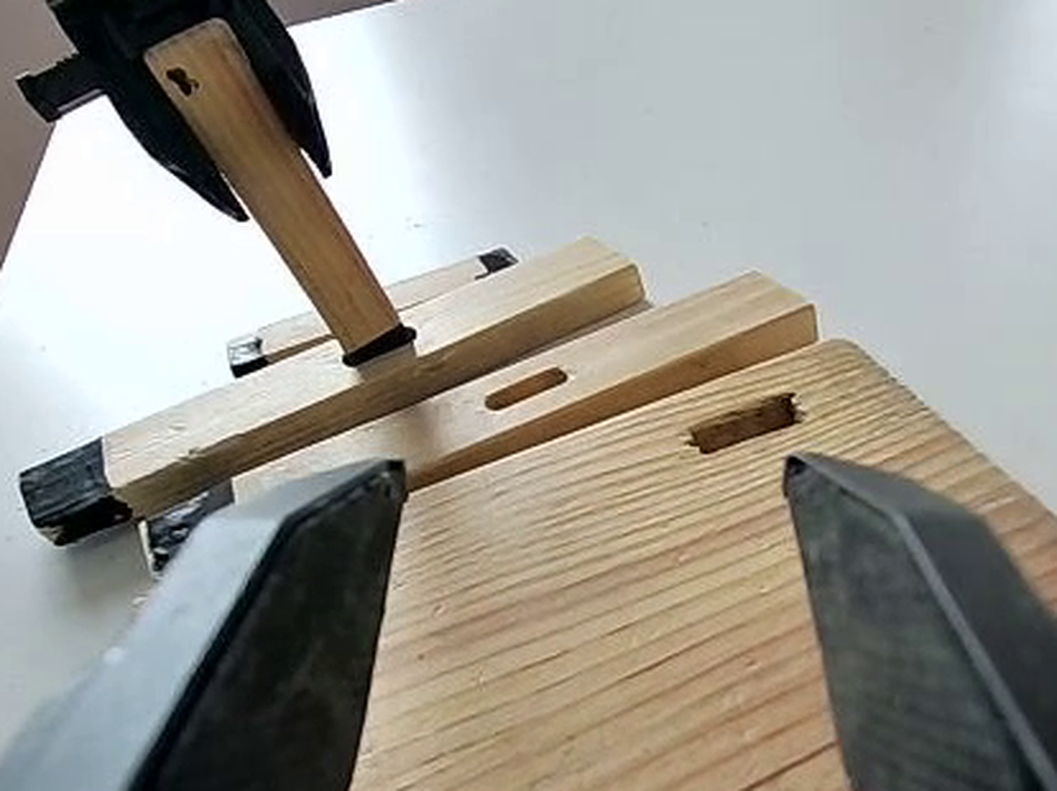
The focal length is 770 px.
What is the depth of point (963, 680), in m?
0.060
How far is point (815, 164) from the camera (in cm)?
39.1
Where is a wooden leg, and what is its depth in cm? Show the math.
Position in the image: (205, 72)
Endpoints: (250, 212), (312, 175)
Size in pixels = √((312 - 250)² + (212 - 175)²) = 72 px
True size ≈ 2.3 cm
Depth = focal length · true size / size in pixels = 770 · 2.3 / 72 = 24.6 cm
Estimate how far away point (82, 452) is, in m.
0.278
